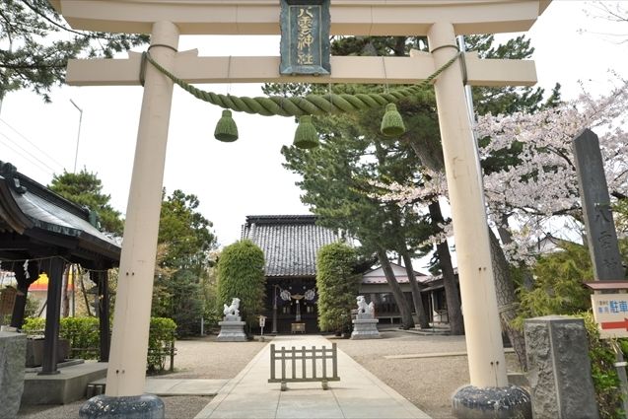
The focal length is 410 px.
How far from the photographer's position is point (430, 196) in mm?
13977

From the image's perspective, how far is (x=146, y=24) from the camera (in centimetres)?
543

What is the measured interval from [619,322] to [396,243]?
1357 centimetres

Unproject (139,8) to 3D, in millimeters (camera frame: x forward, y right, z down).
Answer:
(5395, -2322, -2676)

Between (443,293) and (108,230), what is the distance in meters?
21.6

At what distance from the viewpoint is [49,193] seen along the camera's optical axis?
345 inches

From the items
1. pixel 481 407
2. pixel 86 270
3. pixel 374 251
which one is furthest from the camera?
pixel 374 251

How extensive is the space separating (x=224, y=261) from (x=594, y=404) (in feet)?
64.3

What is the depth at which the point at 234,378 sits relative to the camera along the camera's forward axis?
29.7 ft

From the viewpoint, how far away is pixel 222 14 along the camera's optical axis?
5.39 meters

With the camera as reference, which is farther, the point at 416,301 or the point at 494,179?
the point at 416,301

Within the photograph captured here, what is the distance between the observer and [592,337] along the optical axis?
4.32 m

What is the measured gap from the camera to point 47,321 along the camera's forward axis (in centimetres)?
691

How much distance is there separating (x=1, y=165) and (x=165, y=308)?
49.6 ft

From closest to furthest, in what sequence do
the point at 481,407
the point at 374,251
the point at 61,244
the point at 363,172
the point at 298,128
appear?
the point at 481,407
the point at 298,128
the point at 61,244
the point at 363,172
the point at 374,251

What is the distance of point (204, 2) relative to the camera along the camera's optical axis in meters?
5.37

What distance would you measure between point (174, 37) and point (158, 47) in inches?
11.4

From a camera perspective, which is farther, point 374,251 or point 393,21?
point 374,251

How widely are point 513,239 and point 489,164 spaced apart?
2.98m

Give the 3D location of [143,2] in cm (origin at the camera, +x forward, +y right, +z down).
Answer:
(539, -227, -275)

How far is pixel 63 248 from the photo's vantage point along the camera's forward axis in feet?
23.6

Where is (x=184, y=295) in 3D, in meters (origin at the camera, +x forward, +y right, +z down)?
(21.27, -6.77, 4.50)

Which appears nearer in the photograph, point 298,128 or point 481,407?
point 481,407
